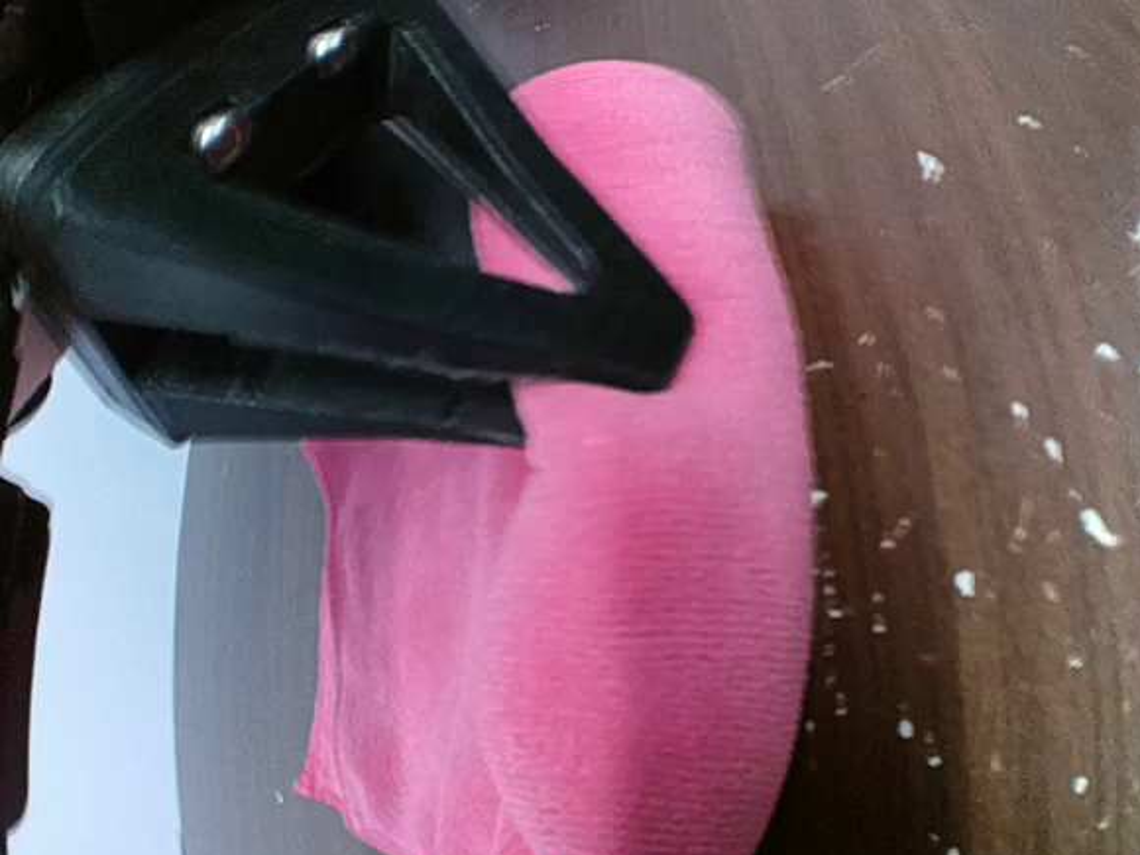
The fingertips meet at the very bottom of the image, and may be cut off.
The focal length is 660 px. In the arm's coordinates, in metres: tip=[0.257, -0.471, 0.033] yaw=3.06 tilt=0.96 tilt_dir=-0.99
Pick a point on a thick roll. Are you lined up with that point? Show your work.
Thick roll: at (669, 592)
Where the gripper would land if lowered vertically: (721, 815)
Error right in the picture: about 0.023 m (measured parallel to the ground, though from here the point appears left of the landing spot)
Error up in the picture: about 0.035 m
Picture right, in the arm's axes = (cos(yaw), sin(yaw)) = (cos(3.06), sin(3.06)) = (-0.997, 0.082)
Picture up, in the arm's axes = (-sin(yaw), cos(yaw)) = (-0.082, -0.997)
Move = error right * picture right + error up * picture up = 0.023 * (-0.997, 0.082) + 0.035 * (-0.082, -0.997) = (-0.026, -0.033) m
Target = tip + move = (0.257, -0.471) + (-0.026, -0.033) = (0.231, -0.504) m
Distance to move = sqrt((-0.026)^2 + (-0.033)^2) = 0.042 m
Lined up (within 0.02 m)? 0.042 >= 0.02, so no
